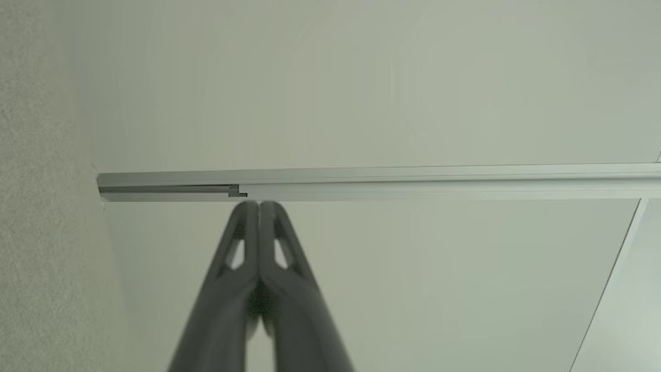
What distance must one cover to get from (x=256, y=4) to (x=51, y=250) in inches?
18.20

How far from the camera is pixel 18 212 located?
241 mm

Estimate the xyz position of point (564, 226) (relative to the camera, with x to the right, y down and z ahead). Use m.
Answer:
(0.409, 0.070, 0.797)

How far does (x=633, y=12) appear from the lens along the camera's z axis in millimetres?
665

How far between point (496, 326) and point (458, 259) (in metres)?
0.19

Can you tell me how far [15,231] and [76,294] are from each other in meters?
0.10

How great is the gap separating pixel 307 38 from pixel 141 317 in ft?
2.13

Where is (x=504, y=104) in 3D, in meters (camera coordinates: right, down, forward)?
(0.268, -0.127, 0.693)

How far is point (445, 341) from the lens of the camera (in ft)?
2.87

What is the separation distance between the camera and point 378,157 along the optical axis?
2.401 ft

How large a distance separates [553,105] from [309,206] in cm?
41.8

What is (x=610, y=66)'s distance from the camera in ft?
2.27

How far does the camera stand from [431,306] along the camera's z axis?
83.3 centimetres

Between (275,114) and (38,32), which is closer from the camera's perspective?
(38,32)

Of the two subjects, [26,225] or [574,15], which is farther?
[574,15]

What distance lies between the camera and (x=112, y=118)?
2.121ft

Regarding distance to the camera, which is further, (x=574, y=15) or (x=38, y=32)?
(x=574, y=15)

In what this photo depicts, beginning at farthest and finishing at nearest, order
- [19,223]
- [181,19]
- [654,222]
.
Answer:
[654,222]
[181,19]
[19,223]

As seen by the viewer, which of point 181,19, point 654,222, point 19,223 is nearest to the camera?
point 19,223

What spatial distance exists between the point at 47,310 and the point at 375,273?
1.934 feet

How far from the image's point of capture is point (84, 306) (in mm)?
335

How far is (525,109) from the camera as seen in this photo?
701 millimetres

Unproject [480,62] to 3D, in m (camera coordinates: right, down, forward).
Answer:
(0.228, -0.191, 0.676)
